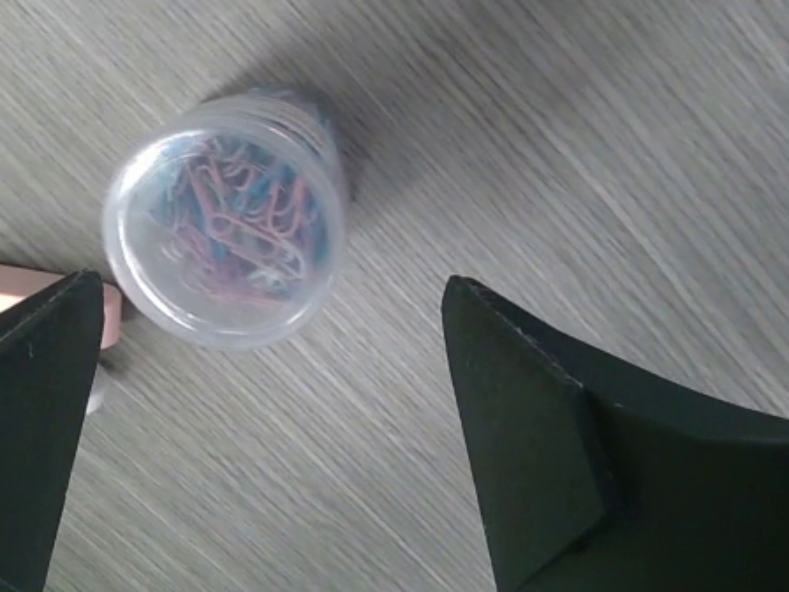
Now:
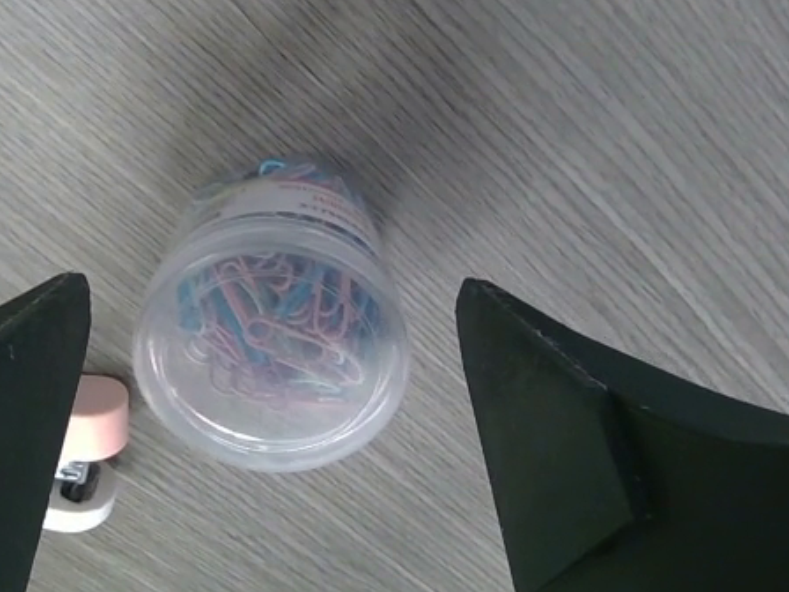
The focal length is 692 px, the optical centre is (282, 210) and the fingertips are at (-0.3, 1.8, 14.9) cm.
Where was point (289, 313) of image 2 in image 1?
[248, 211]
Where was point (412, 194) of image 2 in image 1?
[384, 129]
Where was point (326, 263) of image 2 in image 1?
[283, 165]
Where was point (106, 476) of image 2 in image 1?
[99, 379]
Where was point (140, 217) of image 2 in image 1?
[143, 135]
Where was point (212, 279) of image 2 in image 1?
[186, 178]
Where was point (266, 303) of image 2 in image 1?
[229, 201]
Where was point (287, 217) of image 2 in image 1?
[253, 117]
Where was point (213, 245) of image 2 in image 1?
[186, 138]
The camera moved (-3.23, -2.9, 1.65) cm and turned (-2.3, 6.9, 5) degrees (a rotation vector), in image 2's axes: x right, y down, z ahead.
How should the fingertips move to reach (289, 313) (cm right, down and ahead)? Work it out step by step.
Same point in image 1: (248, 211)
Lens distortion: small
Corrected for the turn = (248, 211) rotated by (2.3, -6.9, -5) degrees = (163, 190)
Parallax in x = 163 − 289 = -126 px
Pixels from centre = 163 − 282 = -119 px
Depth = (focal length × move right − pixels from centre × move ahead) / parallax = (692 × (-3.23) − (-119) × 1.65) / (-126) = (-2235.16 − (-196.35)) / (-126) = -2038.81 / (-126) = 16.2 cm
Right of the camera = (x − centre x) × depth / focal length = (289 − 282) × 16.2 / 692 = 0.2 cm
Down from the camera = (y − centre y) × depth / focal length = (313 − 210) × 16.2 / 692 = 2.4 cm
Offset = (right, down, depth) − fingertips = (0.2, 2.4, 16.2) − (-0.3, 1.8, 14.9) = (0.5, 0.6, 1.3) cm
Would closing now pinch that exact spot? maybe
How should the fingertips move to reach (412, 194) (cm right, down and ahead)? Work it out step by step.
Same point in image 1: (384, 129)
Lens distortion: small
Corrected for the turn = (384, 129) rotated by (2.3, -6.9, -5) degrees = (292, 97)
Parallax in x = 292 − 412 = -120 px
Pixels from centre = 292 − 282 = 10 px
Depth = (focal length × move right − pixels from centre × move ahead) / parallax = (692 × (-3.23) − 10 × 1.65) / (-120) = (-2235.16 − 16.5) / (-120) = -2251.66 / (-120) = 18.8 cm
Right of the camera = (x − centre x) × depth / focal length = (412 − 282) × 18.8 / 692 = 3.5 cm
Down from the camera = (y − centre y) × depth / focal length = (194 − 210) × 18.8 / 692 = -0.4 cm
Offset = (right, down, depth) − fingertips = (3.5, -0.4, 18.8) − (-0.3, 1.8, 14.9) = (3.8, -2.2, 3.9) cm
Would closing now pinch that exact spot? no
